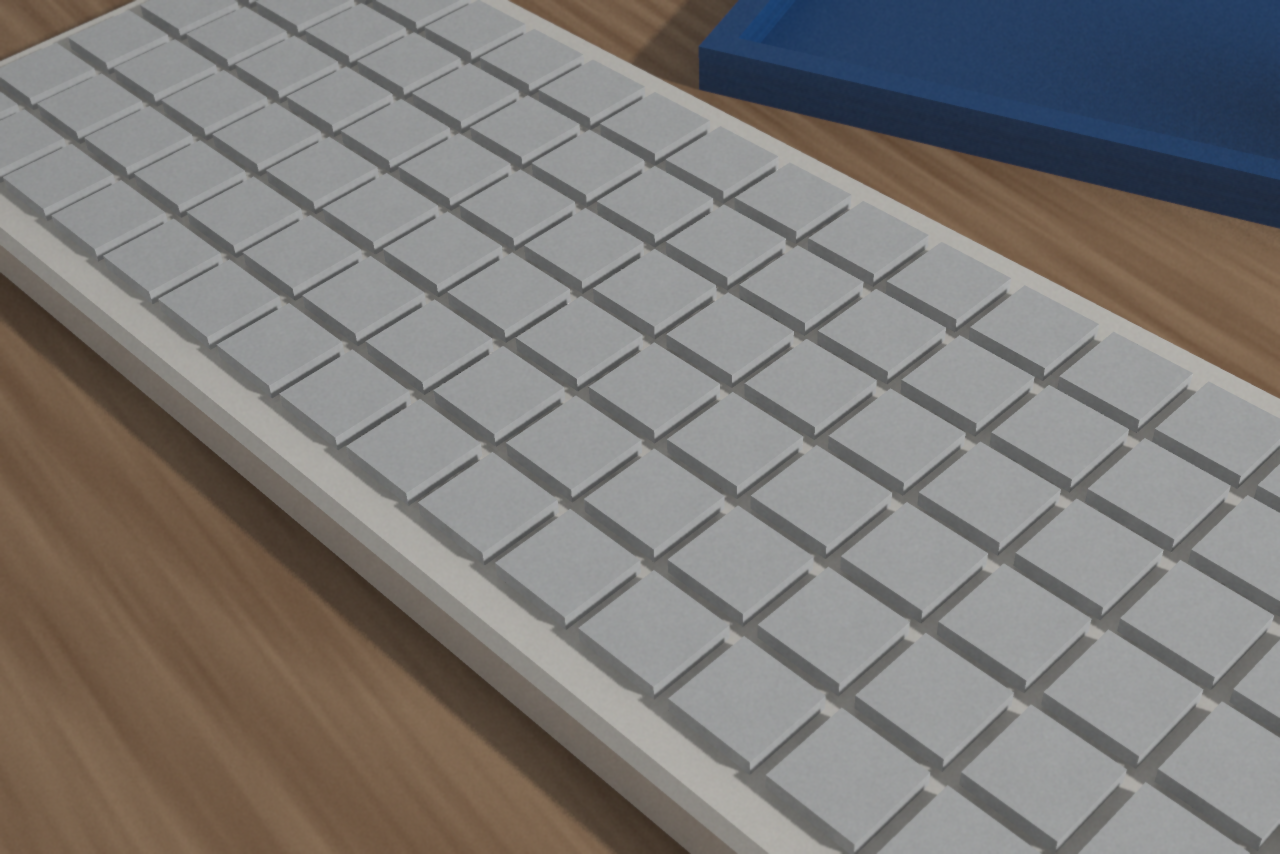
Input: Work out how far the keyboard at [675, 427] is from the camera's viewpoint. No need to be exact.
Output: 29 centimeters.
Input: State how much farther from the camera the point at [104, 4] is than the point at [431, 349]. No need to be exact.
Output: 13 centimeters.
Input: I need to know: is the point at [254, 132] nearer the camera than the point at [324, 713] is? Write 1 for yes and 0 for no.
Output: 0
